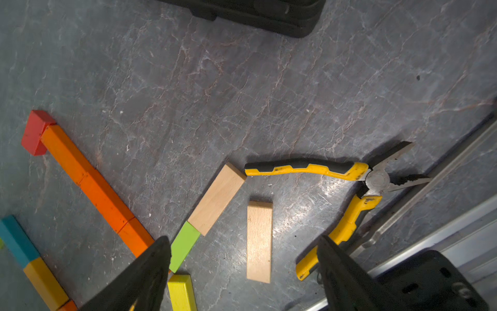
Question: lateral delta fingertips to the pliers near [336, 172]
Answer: 9.2cm right

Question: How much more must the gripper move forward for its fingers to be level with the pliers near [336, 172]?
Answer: 8.7cm

